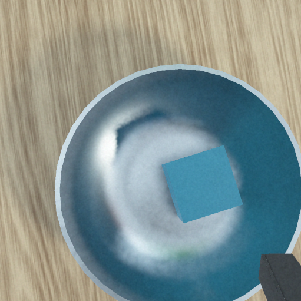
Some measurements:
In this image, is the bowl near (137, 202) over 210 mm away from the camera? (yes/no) yes
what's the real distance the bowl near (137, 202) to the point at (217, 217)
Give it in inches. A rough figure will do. approx. 2 in
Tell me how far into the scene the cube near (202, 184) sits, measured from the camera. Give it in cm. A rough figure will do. approx. 24 cm
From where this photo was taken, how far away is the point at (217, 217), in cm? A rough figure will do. approx. 27 cm
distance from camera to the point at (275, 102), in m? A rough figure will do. approx. 0.28 m
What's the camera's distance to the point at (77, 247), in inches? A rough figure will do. approx. 9 in
